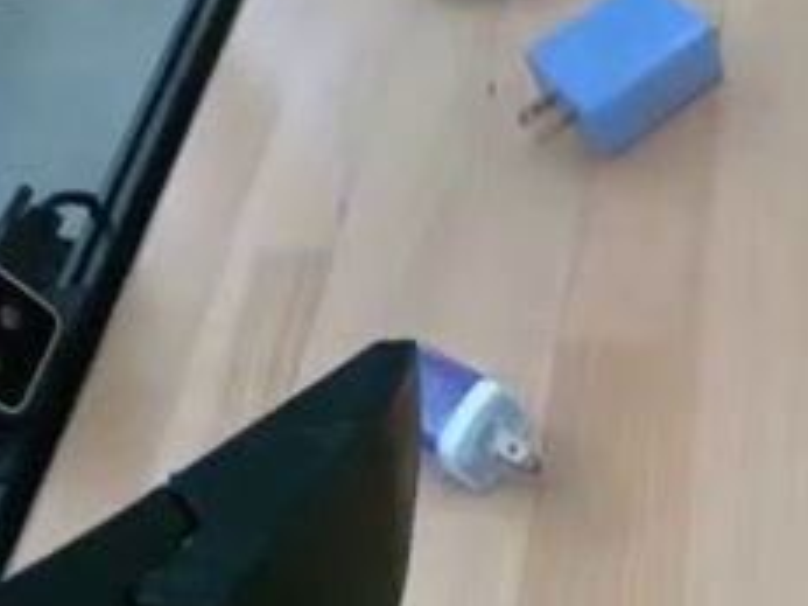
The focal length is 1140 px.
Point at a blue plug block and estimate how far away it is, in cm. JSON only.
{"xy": [620, 64], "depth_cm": 39.4}
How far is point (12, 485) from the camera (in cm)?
39.6
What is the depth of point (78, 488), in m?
0.391
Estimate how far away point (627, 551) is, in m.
0.317
